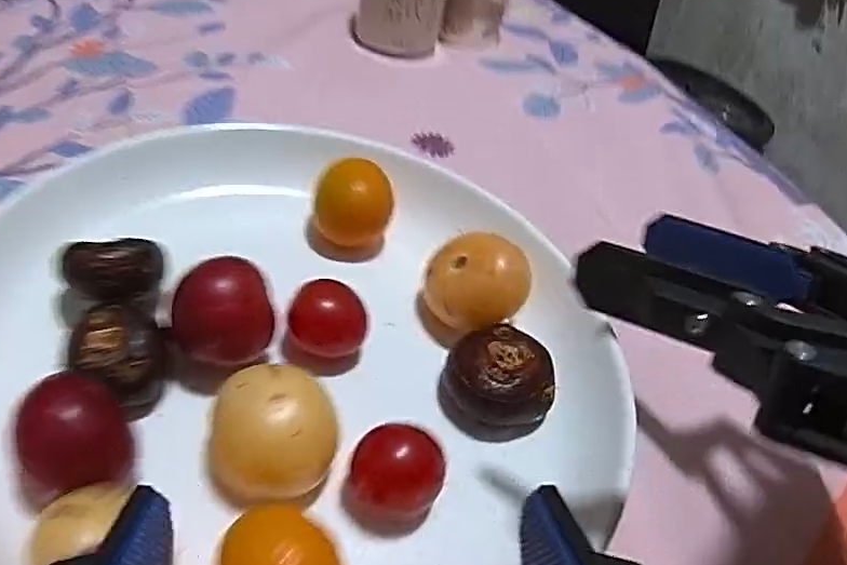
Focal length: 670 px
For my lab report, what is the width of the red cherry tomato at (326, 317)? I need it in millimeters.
29 mm

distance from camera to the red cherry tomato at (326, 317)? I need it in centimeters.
23.6 cm

